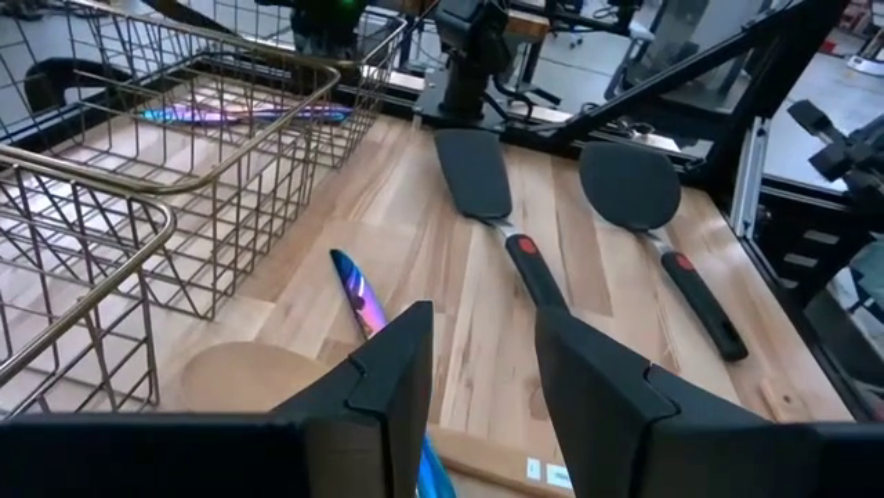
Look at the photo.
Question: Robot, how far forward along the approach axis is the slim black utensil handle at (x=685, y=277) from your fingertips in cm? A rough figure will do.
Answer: About 30cm.

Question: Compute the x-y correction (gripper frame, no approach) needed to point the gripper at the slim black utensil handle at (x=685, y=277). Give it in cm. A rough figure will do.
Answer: The gripper should go 22cm to the right and 11cm down.

